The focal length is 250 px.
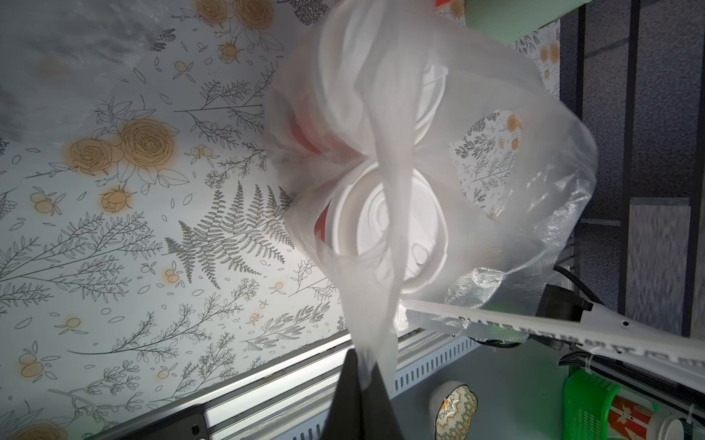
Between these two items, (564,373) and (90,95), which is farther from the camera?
(564,373)

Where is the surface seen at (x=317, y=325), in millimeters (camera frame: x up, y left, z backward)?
(-133, 51, -328)

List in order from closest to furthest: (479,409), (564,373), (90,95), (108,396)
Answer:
(90,95), (108,396), (479,409), (564,373)

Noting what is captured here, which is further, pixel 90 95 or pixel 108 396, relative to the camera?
pixel 108 396

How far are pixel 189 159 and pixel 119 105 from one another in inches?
2.61

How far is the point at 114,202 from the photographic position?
0.23 meters

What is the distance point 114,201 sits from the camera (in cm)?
22.7

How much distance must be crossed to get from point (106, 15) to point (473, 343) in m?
0.65

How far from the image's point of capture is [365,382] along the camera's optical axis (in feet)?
0.25

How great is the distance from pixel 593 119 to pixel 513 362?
0.55 m

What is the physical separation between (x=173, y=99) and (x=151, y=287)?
0.17m

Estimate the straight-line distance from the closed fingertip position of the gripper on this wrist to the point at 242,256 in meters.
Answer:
0.23

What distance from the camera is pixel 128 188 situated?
0.23 metres

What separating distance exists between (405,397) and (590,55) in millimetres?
777

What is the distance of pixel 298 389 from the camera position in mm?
323

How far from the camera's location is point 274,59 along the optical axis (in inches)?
11.03

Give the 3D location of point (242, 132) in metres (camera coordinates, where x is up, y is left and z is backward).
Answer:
(0.089, 0.124, -0.271)

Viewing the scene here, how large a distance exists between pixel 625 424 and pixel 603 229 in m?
0.40

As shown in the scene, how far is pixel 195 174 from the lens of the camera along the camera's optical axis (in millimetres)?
254

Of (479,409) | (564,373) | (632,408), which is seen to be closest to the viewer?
(479,409)

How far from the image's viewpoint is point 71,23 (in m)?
0.21

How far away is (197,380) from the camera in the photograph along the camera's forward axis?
269mm

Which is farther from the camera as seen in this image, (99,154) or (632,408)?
(632,408)

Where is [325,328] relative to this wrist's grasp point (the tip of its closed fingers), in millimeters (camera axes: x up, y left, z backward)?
(-88, 41, -239)

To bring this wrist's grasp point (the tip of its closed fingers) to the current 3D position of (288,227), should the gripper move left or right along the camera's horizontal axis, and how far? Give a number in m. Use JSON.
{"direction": "left", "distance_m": 0.079}

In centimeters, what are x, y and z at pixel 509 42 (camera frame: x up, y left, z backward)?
(27.1, -25.2, -40.5)

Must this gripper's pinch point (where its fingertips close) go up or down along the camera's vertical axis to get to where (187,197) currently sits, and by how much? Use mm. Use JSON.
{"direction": "up", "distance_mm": 71}
